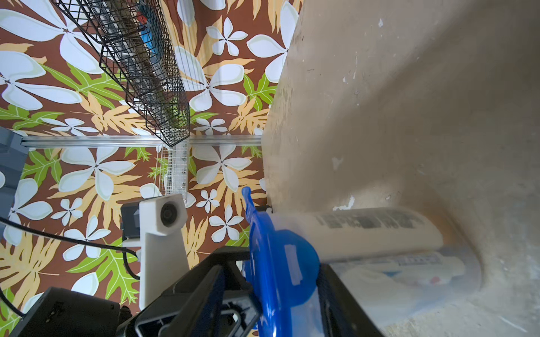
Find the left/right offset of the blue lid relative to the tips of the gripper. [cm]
0.7cm to the right.
